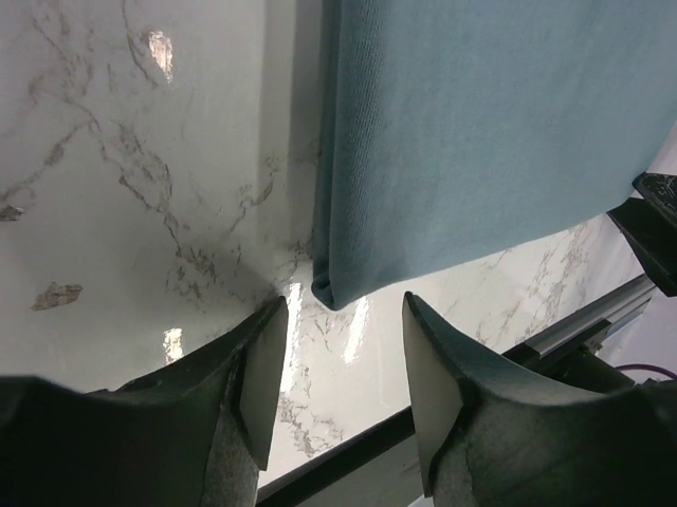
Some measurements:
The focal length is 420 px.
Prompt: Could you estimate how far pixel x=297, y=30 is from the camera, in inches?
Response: 4.2 in or so.

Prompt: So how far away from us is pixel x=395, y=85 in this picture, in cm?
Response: It's 11.6 cm away.

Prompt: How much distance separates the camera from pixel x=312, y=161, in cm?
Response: I'd estimate 13.0 cm.

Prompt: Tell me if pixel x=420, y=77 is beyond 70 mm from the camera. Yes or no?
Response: yes

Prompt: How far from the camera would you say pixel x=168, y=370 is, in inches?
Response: That's 3.3 in.

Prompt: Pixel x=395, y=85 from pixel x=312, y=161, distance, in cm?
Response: About 3.3 cm, straight-line.

